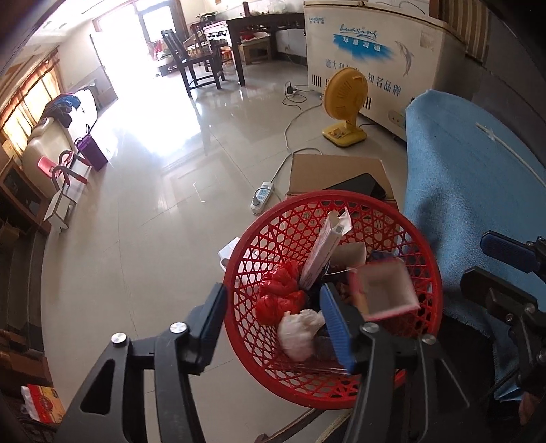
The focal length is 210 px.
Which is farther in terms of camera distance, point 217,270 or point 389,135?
point 389,135

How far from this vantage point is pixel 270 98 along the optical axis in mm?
1520

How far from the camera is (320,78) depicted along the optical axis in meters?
1.263

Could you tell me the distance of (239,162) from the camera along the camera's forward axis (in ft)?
3.664

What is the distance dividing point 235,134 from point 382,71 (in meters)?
1.038

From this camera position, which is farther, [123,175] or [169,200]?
[123,175]

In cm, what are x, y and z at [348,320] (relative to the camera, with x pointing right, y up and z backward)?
(3.3, -3.7, -8.0)

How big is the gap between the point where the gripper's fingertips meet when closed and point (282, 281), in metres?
0.121

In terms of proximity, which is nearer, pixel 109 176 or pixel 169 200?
pixel 169 200

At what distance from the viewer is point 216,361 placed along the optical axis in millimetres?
620

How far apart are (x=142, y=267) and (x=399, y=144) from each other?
1.620 m

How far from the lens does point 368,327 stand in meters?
0.073

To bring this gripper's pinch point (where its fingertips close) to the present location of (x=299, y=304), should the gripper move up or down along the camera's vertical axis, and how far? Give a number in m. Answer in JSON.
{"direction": "down", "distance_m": 0.048}

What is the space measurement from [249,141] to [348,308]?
1.293 meters

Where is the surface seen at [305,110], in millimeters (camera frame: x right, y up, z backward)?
(245, 905, -1333)

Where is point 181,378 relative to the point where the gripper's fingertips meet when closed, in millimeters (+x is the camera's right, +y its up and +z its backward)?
(-30, -14, 78)

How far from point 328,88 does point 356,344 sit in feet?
3.710

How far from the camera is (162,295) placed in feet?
2.543

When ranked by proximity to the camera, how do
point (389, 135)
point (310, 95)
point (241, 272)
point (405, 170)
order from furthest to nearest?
point (310, 95) → point (389, 135) → point (405, 170) → point (241, 272)

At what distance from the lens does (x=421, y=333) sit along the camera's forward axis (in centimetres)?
16.3

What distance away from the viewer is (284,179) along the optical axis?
999mm

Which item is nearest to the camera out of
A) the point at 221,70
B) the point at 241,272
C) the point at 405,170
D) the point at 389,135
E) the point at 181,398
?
the point at 181,398

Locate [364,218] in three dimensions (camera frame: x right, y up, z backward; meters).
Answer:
(0.123, 0.021, -0.262)

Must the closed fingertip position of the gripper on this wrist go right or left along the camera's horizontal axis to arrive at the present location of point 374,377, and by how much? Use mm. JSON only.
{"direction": "right", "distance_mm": 32}

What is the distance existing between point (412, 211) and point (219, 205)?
0.866 m

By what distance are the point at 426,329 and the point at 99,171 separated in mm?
2280

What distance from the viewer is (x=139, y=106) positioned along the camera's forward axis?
208.1 cm
